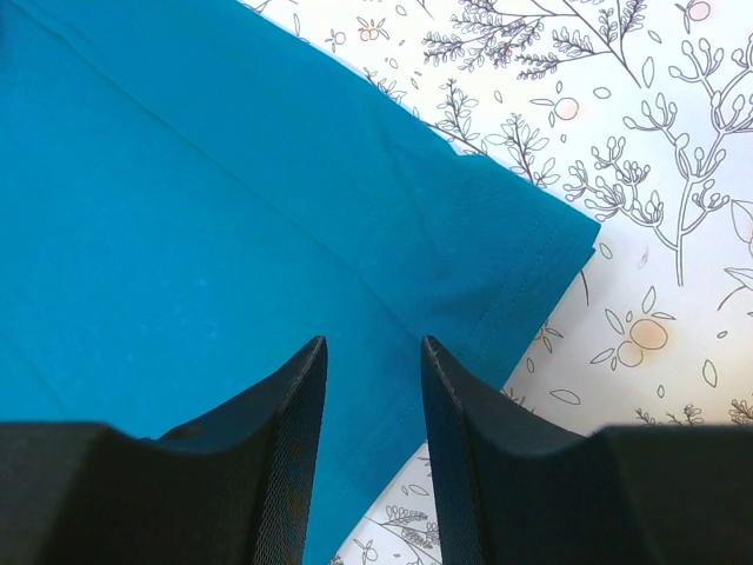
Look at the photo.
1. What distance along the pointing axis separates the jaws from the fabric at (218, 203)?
About 10.1 centimeters.
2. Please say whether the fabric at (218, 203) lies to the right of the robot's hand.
Nope.
